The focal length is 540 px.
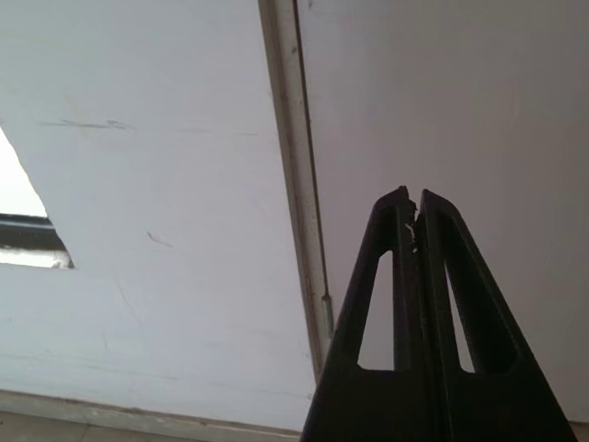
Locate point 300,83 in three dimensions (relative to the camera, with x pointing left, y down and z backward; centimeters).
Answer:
(-0.8, -17.3, -69.1)

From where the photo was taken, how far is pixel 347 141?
727 millimetres

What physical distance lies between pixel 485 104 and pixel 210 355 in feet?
2.361

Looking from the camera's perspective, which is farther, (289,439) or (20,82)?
(289,439)

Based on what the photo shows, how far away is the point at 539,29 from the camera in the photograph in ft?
1.857

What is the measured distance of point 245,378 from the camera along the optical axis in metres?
1.118

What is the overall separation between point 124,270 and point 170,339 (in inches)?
7.34

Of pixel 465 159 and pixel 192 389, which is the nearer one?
pixel 465 159

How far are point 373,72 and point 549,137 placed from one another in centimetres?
23.2

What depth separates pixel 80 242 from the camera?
3.117 ft

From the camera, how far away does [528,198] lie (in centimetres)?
70.5

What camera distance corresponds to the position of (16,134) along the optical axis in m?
0.824

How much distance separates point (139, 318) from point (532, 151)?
762mm

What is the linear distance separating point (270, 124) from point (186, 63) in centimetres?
12.0

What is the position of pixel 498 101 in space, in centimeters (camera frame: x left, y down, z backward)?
(-24.3, -14.4, -63.1)

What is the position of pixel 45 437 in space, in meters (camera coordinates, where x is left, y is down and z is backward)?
(0.593, 0.521, -1.386)

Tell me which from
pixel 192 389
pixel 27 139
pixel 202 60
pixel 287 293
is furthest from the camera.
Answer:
pixel 192 389

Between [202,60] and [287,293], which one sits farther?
[287,293]

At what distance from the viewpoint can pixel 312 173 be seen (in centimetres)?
77.7

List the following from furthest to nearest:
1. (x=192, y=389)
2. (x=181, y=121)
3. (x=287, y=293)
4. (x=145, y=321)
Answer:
1. (x=192, y=389)
2. (x=145, y=321)
3. (x=287, y=293)
4. (x=181, y=121)

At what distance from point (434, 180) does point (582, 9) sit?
0.270m

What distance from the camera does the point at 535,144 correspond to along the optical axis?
652 millimetres

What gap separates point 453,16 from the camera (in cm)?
58.3
